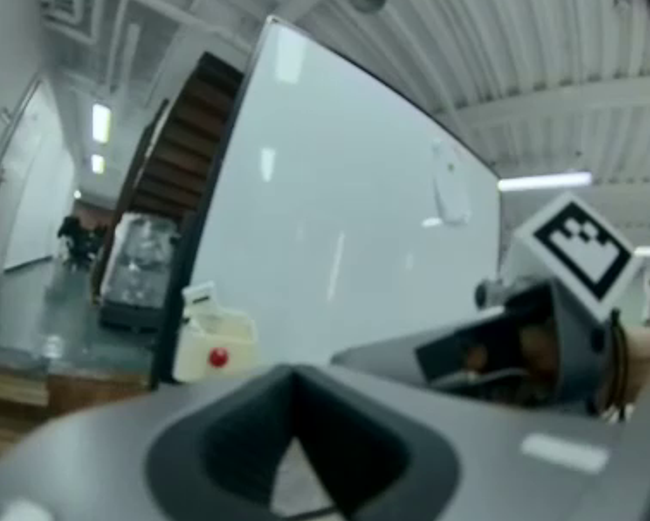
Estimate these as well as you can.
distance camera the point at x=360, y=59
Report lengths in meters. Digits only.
1.82
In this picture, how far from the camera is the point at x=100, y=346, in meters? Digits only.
1.47
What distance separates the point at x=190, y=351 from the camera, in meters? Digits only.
0.36
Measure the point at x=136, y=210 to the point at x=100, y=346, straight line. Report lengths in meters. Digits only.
1.63
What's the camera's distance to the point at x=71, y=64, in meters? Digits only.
1.45
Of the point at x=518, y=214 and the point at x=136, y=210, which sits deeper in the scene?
point at x=518, y=214
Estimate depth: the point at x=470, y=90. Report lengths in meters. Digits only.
1.93
